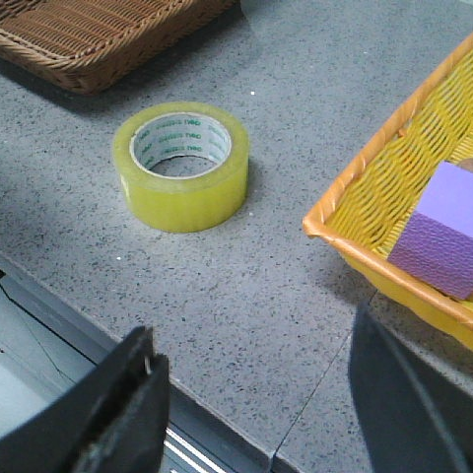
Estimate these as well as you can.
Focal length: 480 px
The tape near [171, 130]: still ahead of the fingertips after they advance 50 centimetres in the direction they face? No
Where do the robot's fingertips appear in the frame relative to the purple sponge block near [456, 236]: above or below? Below
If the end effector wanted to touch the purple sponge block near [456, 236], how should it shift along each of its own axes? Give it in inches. Right: 5.1 inches, down: 1.8 inches, forward: 7.5 inches
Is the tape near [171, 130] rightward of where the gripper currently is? No
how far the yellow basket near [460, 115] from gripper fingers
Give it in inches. ~16.5 inches
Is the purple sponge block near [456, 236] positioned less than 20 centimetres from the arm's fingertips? No
